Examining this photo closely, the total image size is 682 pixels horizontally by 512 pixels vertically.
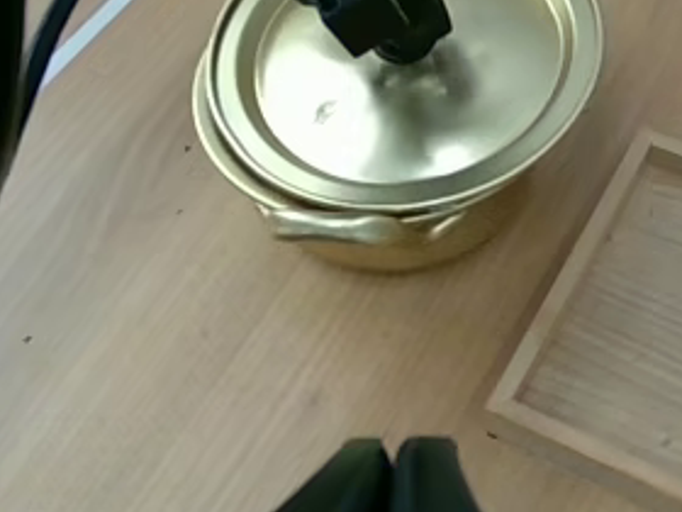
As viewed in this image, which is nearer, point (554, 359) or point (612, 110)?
point (554, 359)

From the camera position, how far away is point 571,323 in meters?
0.400

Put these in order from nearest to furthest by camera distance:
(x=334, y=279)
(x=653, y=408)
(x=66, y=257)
(x=653, y=408), (x=334, y=279), (x=66, y=257)

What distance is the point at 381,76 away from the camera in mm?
406

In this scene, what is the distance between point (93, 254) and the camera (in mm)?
479

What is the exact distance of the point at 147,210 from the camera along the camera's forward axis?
488 millimetres

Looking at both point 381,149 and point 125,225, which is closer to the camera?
point 381,149

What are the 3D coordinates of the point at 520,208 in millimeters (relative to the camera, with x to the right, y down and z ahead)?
(86, -23, 449)

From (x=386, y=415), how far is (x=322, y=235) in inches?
3.29

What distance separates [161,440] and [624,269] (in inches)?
8.34

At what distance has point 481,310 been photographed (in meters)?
0.422

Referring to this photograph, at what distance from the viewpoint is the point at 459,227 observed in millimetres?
401

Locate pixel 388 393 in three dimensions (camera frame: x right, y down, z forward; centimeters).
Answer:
(2.1, 5.9, 40.9)

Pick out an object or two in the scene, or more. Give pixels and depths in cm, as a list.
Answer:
- pot (354, 227): 36.8 cm

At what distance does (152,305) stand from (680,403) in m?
0.242

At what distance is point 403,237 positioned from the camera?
1.225 feet

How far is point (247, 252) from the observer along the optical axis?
46.3 cm

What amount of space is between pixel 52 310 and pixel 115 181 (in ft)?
0.247
